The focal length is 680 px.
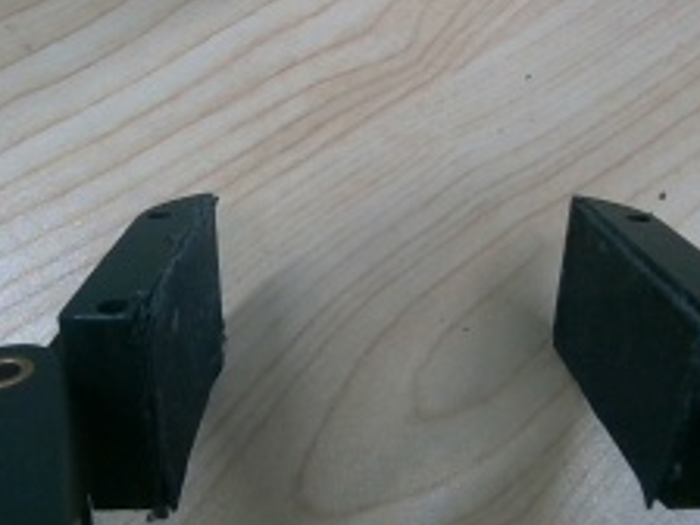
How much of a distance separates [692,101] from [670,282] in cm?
7.3

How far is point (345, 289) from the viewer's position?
0.111 metres

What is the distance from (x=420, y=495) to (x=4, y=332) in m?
0.069

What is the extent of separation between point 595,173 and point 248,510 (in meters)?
0.082

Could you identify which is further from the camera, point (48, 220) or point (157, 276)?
point (48, 220)

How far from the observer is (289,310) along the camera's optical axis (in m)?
0.109

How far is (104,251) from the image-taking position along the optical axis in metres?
0.113

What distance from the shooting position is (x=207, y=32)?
0.443ft

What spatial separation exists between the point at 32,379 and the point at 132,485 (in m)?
0.016

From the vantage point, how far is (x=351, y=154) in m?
0.123

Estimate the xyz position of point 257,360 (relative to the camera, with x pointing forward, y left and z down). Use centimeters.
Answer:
(10.5, 1.4, 1.5)

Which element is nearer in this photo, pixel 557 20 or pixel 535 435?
pixel 535 435

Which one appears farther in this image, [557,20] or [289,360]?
[557,20]

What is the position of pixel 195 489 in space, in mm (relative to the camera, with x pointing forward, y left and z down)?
(97, 22, 32)

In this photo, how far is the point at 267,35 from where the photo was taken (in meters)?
0.135

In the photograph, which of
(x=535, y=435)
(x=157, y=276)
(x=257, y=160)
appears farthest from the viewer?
(x=257, y=160)

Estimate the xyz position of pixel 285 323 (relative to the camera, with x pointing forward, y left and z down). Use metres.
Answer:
(0.108, 0.010, 0.010)

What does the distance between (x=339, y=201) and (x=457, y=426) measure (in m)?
0.043

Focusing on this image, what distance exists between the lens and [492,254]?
0.376 feet

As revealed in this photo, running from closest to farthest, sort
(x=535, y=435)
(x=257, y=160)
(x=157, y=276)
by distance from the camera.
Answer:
(x=157, y=276), (x=535, y=435), (x=257, y=160)

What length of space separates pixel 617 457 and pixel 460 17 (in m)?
0.090

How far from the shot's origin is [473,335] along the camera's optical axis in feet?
0.354

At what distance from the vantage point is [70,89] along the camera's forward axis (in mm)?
128
